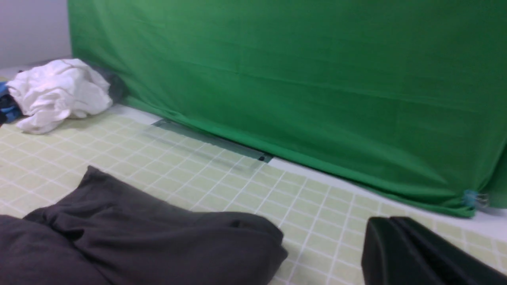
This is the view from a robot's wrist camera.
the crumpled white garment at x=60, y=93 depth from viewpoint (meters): 0.779
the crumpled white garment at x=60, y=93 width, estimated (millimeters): 199
